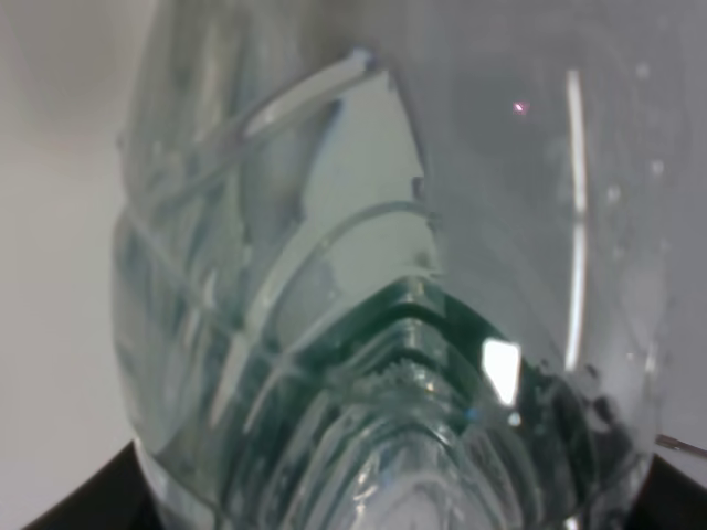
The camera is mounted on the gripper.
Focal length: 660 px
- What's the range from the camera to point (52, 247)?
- about 22 cm
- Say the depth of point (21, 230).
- about 21 cm
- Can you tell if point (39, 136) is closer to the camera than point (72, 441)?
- yes
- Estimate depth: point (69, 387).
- about 24 cm
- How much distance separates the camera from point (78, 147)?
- about 22 cm
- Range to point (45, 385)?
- about 23 cm
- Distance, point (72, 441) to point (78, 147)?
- about 11 cm
